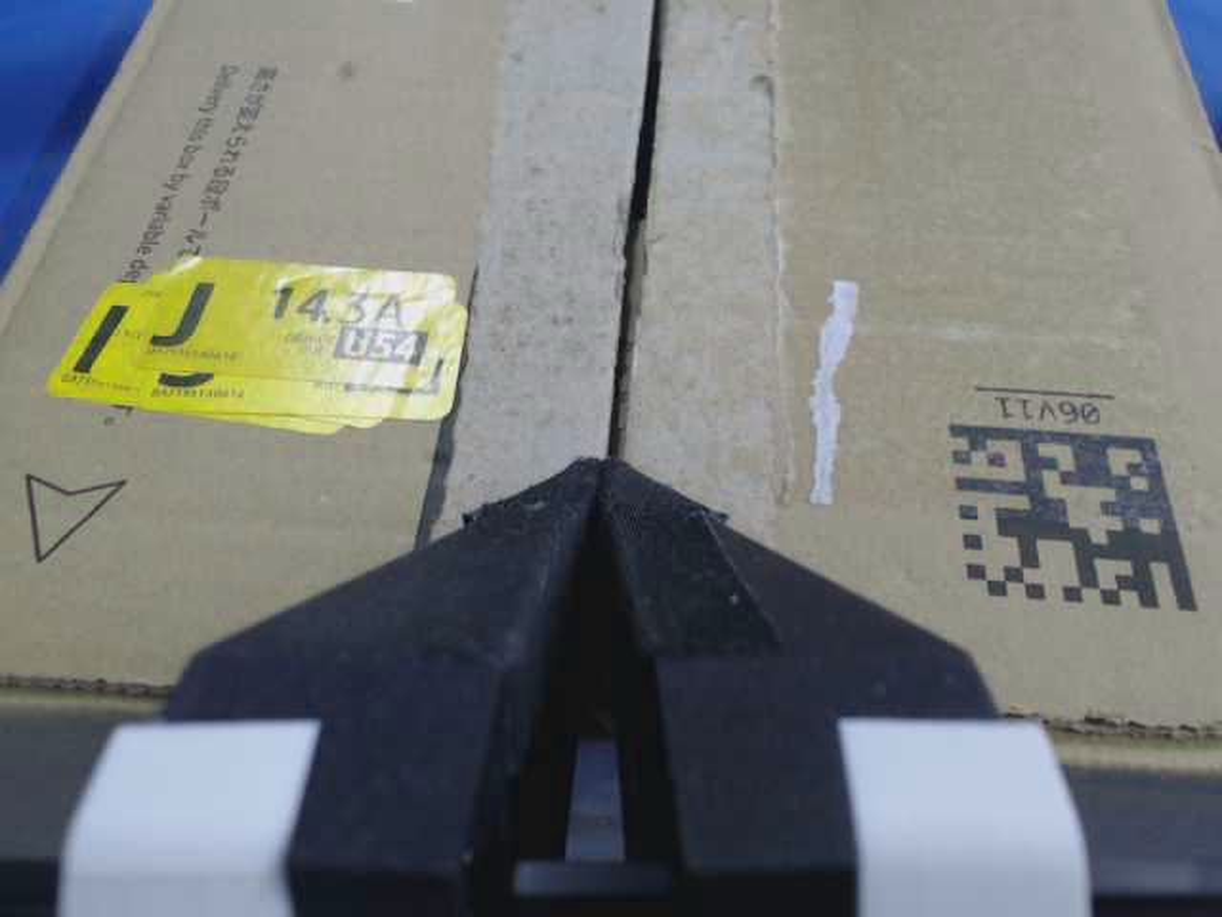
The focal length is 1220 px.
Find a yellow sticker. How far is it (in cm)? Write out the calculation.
Location: (264, 319)
Edges: (153, 312), (463, 335)
Apparent size = sqrt((463 - 153)^2 + (335 - 312)^2) = 311 px
Physical size: about 5.1 cm
Depth = focal length * physical size / apparent size = 1220 * 5.1 / 311 = 20.0 cm
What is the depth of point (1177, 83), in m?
0.240
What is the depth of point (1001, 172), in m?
0.222
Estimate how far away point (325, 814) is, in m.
0.067
